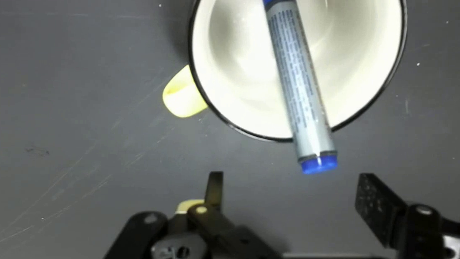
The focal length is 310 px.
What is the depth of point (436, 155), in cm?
27.5
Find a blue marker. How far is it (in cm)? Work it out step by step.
Position in the image: (300, 87)
Edges: (282, 88), (316, 80)
Size in pixels = √((316 - 282)² + (88 - 80)²) = 35 px
Actual size ≈ 1.6 cm
Depth = focal length × actual size / size in pixels = 310 × 1.6 / 35 = 14.2 cm
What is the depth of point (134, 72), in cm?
22.9
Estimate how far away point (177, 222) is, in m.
0.119
